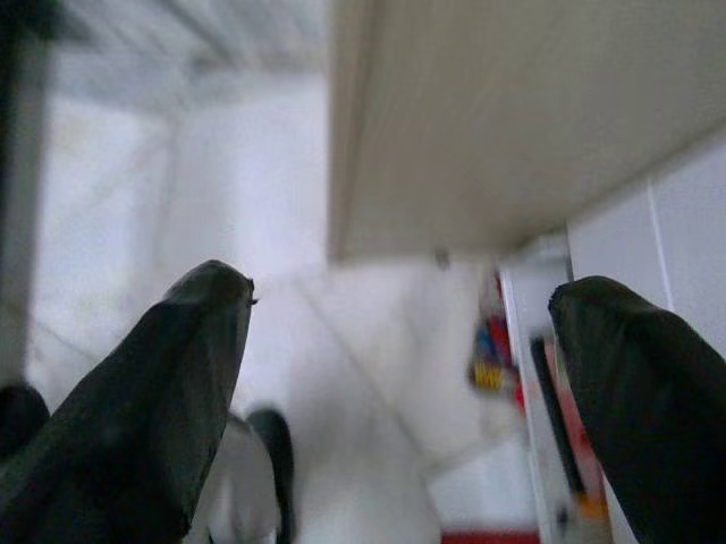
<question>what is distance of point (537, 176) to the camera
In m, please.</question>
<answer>Maybe 0.369 meters.</answer>
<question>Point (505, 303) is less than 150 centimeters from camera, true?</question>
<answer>Yes</answer>
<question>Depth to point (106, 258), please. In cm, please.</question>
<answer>It's 65.4 centimeters away.</answer>
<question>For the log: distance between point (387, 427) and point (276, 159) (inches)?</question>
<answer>It comes to 16.8 inches.</answer>
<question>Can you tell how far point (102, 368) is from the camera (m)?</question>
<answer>Close to 0.062 meters.</answer>
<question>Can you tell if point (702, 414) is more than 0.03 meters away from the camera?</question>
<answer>Yes</answer>
